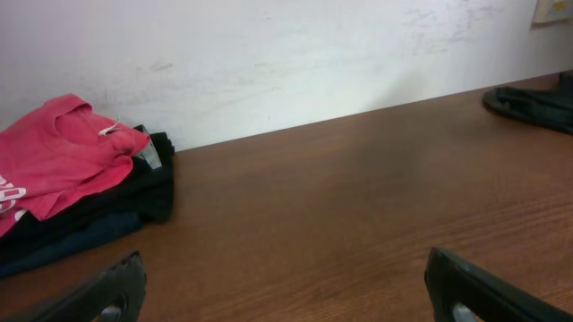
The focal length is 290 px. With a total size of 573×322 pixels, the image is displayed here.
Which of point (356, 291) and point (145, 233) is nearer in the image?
point (356, 291)

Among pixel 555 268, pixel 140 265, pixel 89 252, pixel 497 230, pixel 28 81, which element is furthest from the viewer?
pixel 28 81

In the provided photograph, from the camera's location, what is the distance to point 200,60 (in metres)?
0.541

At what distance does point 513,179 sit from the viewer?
16.06 inches

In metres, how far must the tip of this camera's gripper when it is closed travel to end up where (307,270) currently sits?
0.230

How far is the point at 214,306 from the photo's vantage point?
282 millimetres

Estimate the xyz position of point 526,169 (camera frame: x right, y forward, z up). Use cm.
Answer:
(35.4, 42.6, -1.2)

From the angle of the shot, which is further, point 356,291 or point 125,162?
point 125,162

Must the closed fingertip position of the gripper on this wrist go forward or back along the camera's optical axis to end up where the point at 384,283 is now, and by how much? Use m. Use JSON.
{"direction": "forward", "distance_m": 0.191}

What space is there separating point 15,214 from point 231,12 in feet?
1.416

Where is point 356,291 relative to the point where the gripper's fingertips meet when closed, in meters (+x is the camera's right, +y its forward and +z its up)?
(0.068, 0.186, -0.092)

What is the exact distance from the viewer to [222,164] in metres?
0.536

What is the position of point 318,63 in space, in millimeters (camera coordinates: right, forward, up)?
(63, 605, 206)

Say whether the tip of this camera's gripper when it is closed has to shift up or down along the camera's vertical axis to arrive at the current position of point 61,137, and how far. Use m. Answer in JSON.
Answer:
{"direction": "up", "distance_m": 0.067}

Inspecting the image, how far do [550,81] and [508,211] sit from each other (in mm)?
612

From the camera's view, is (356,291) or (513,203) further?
(513,203)

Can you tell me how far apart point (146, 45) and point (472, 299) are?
22.69 inches

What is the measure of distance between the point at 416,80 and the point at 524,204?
1.344 ft

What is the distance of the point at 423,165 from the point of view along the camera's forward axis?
0.465 m

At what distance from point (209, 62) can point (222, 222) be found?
1.037ft

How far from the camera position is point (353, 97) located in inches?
26.11

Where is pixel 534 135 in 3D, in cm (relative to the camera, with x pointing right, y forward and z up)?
(43.7, 51.0, 4.6)

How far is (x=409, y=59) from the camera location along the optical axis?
0.659 meters

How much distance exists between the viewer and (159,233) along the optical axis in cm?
38.5

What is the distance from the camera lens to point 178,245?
1.184 feet

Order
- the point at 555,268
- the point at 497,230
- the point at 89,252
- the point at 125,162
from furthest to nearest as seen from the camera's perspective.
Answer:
the point at 125,162, the point at 89,252, the point at 497,230, the point at 555,268

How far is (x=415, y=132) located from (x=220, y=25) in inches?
16.52
